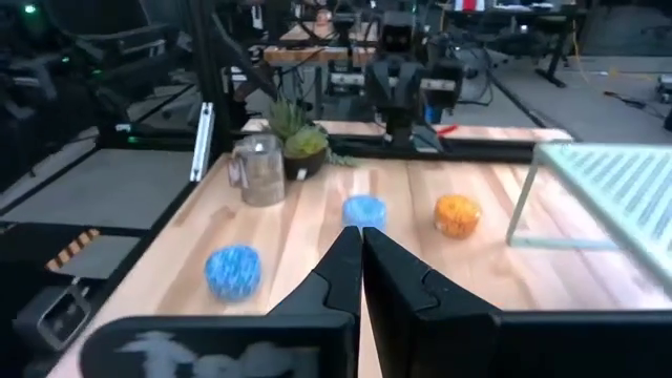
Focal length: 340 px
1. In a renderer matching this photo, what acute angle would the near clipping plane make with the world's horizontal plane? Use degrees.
57
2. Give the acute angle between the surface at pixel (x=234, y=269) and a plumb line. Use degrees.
83
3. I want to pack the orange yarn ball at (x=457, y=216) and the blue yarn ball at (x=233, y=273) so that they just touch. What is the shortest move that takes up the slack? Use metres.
0.251
